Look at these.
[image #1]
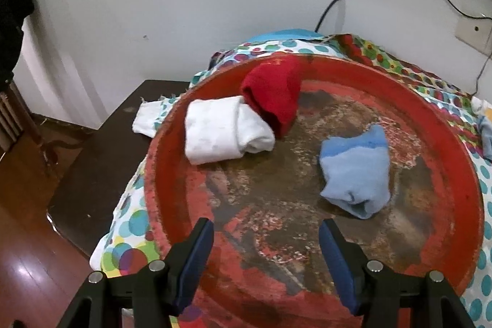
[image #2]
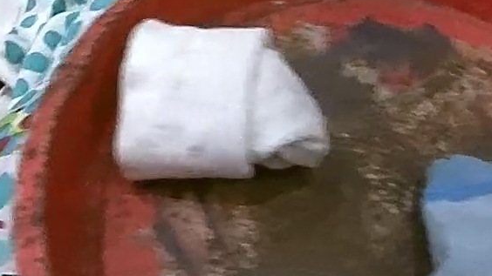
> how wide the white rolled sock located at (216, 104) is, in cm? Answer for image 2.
7.1
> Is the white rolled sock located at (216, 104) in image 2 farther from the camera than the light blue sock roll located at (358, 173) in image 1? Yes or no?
yes
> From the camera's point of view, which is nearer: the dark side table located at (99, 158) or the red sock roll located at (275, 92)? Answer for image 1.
red sock roll
